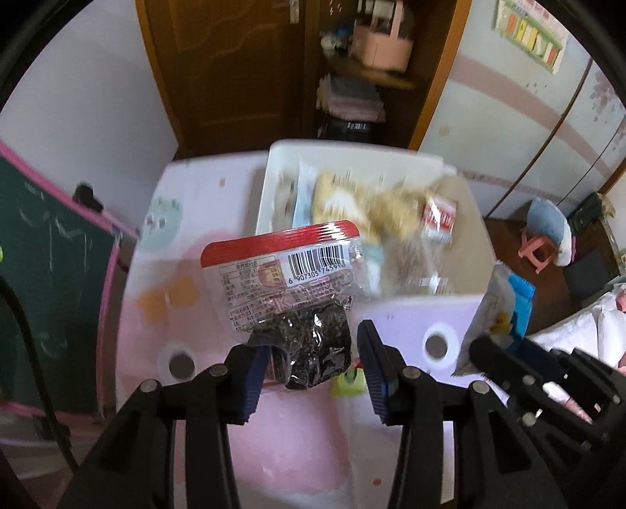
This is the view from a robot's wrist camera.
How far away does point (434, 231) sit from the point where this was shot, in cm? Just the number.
33.5

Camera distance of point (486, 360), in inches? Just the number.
3.9

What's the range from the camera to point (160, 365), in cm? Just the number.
27.7

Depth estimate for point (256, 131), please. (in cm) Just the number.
136.6

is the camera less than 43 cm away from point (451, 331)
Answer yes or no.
Yes.

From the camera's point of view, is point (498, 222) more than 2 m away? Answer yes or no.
No.

